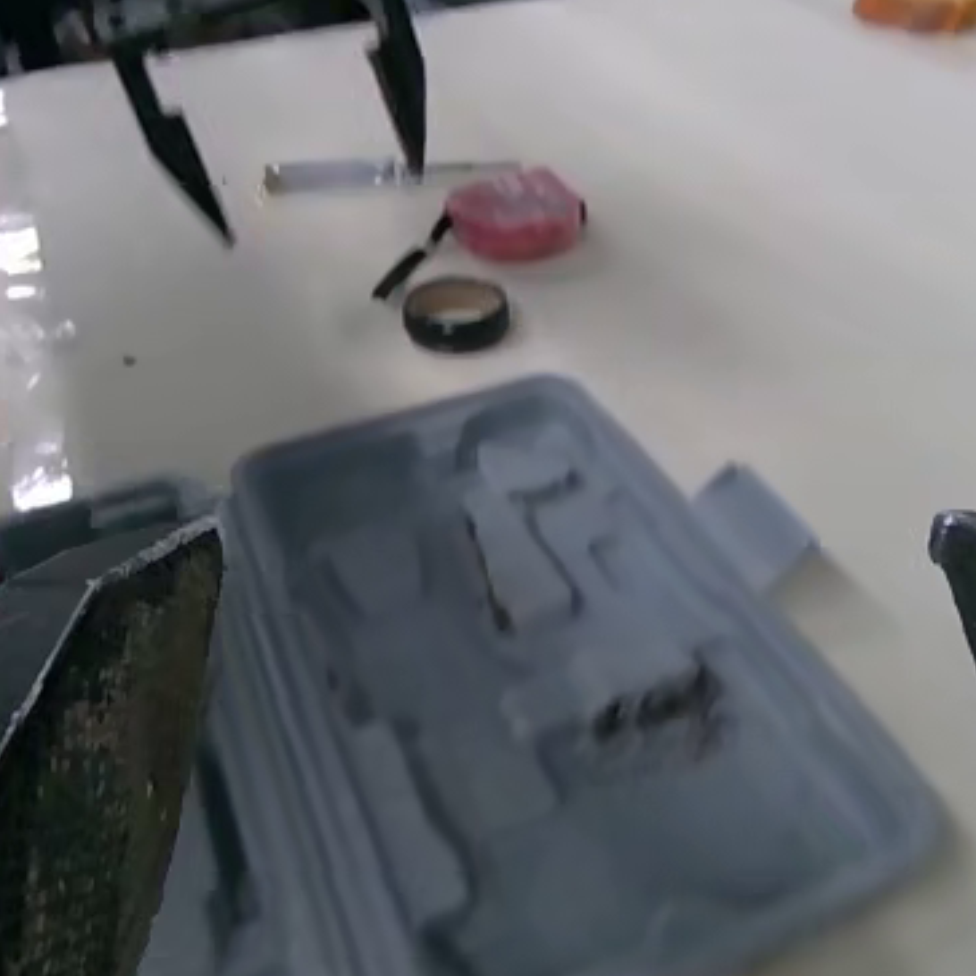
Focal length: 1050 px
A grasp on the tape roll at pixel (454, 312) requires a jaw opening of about 4.3cm.
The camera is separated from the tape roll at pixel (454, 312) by 41.9cm.
